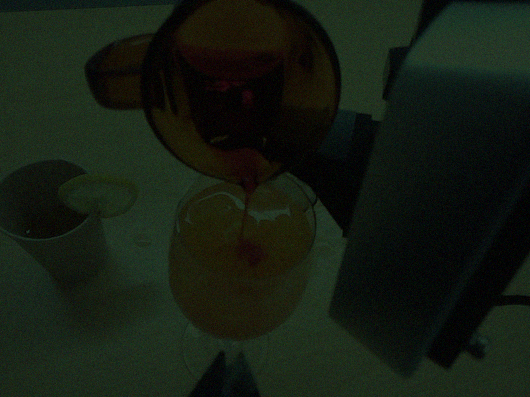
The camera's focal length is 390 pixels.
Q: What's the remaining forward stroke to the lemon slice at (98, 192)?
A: Roughly 192 mm
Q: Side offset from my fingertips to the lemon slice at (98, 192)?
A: Left 115 mm
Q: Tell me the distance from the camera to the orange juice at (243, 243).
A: Roughly 181 mm
